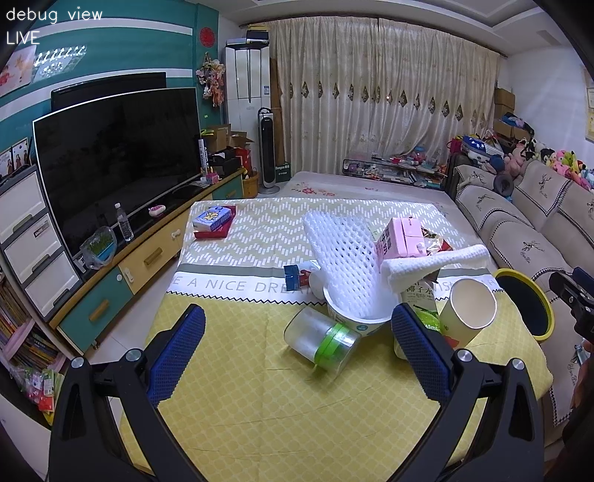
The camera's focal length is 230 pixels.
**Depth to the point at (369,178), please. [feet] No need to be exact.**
That's 8 feet.

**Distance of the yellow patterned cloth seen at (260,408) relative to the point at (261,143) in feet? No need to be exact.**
I get 8 feet.

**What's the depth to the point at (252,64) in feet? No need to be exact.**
6 feet or so.

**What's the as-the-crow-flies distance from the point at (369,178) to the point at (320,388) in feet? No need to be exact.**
It's about 8 feet.

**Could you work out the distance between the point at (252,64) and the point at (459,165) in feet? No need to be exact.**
That's roughly 8 feet.

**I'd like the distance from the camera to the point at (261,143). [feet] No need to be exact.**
Close to 7 feet.

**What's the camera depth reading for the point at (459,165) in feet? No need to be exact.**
Estimated at 6 feet.

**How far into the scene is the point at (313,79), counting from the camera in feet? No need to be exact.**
It's roughly 7 feet from the lens.

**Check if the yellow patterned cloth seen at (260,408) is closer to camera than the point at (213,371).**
yes

